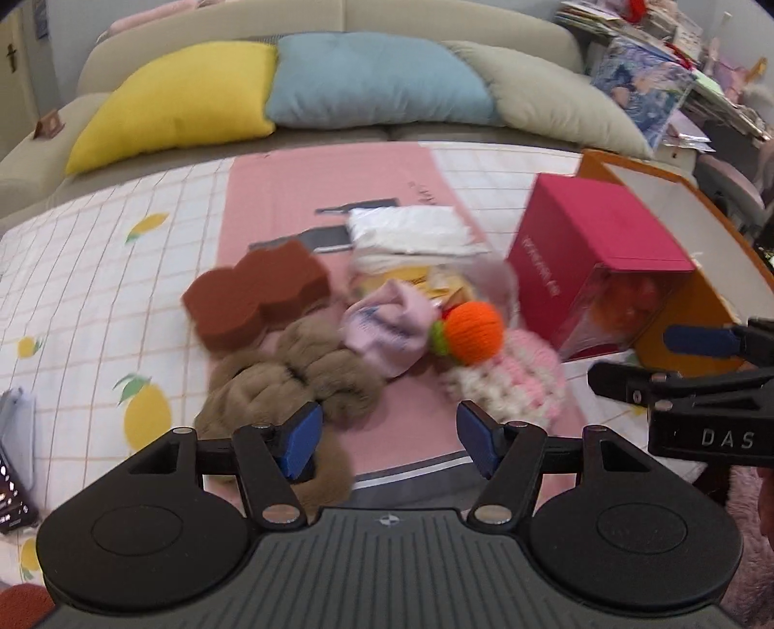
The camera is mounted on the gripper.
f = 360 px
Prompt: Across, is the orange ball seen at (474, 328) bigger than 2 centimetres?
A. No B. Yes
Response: B.

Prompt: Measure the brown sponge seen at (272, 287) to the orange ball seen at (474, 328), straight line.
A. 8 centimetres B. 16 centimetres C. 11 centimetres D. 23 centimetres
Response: B.

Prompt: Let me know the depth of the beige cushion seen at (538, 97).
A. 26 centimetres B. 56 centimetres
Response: B.

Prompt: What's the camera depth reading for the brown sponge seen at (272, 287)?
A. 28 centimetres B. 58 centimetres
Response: A.

